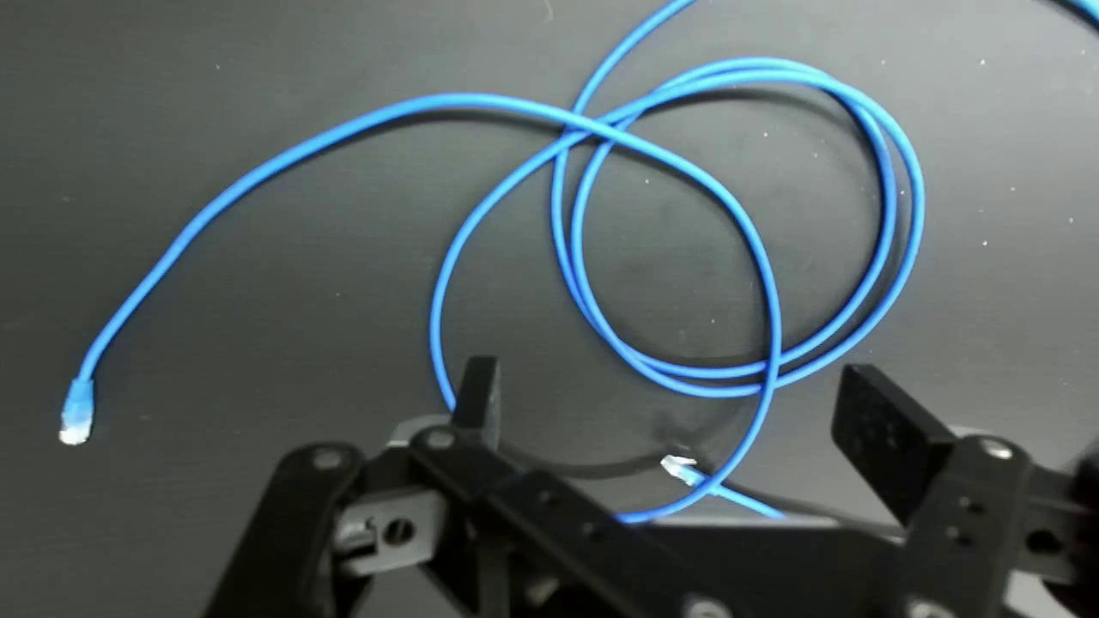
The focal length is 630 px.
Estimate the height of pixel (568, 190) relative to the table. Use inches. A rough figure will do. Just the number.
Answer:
0
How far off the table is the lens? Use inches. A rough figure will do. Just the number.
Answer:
14
